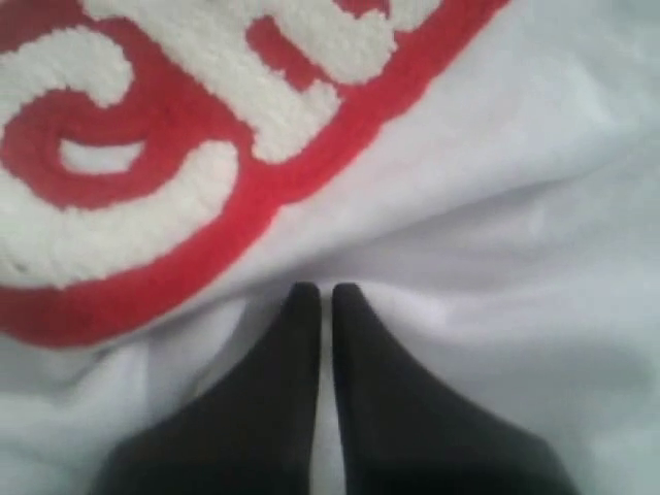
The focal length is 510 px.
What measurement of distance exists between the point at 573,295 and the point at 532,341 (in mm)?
19

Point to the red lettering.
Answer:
(156,114)

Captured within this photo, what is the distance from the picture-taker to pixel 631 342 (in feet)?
0.500

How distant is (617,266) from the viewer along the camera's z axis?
0.153 metres

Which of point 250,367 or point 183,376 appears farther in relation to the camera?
point 183,376

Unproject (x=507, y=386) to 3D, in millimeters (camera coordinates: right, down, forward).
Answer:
(52, 47, 148)

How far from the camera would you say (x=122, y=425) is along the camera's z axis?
0.404 ft

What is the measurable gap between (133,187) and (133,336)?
37mm

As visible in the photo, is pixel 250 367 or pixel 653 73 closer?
pixel 250 367

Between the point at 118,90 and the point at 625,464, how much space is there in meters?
0.181

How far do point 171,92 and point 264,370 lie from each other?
77 millimetres

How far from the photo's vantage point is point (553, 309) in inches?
5.83

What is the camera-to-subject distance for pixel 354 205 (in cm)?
13.4

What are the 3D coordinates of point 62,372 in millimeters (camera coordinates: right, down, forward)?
(-64, 36, 124)

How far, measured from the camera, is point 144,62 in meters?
0.127

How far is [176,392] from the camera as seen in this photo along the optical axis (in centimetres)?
12.6

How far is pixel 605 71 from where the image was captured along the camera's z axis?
149 mm

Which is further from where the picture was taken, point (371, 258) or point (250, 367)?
point (371, 258)
